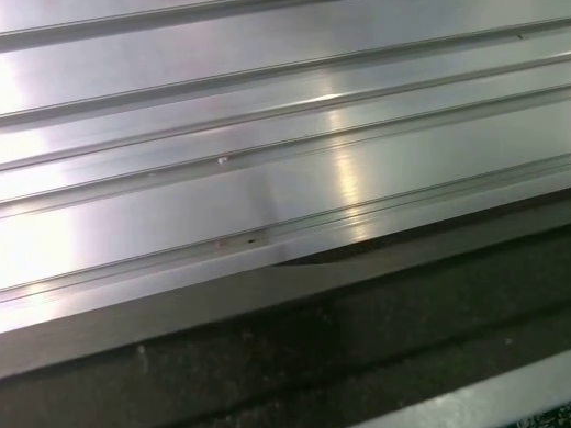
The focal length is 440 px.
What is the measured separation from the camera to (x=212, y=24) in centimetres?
22.3

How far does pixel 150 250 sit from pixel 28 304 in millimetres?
61

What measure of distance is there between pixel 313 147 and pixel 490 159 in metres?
0.104

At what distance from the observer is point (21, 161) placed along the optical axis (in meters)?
0.202

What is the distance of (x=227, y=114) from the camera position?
22.2 cm

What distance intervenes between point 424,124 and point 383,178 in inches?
1.55

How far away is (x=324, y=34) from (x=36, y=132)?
153 mm

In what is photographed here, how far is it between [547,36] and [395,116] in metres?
0.111

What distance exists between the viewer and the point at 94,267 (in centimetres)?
20.7

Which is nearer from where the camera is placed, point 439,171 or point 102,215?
point 102,215

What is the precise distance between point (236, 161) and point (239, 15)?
7.6cm

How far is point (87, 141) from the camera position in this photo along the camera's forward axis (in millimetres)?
208

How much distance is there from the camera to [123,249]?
21.0 cm

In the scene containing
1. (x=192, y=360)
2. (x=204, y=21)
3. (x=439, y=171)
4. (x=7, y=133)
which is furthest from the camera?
(x=439, y=171)

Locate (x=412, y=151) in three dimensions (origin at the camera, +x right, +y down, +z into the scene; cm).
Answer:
(7.0, -3.4, 24.2)

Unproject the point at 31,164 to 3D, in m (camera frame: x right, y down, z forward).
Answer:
(-0.121, -0.024, 0.204)

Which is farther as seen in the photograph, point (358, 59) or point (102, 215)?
point (358, 59)

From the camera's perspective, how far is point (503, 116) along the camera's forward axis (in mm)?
253

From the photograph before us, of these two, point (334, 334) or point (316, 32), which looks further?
point (316, 32)

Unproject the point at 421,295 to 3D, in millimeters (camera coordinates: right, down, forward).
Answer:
(13, 8, 42)

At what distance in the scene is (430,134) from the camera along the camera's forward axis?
0.244 m

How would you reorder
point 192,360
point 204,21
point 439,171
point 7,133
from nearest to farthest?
point 192,360
point 7,133
point 204,21
point 439,171

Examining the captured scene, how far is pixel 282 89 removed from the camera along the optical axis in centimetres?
22.9
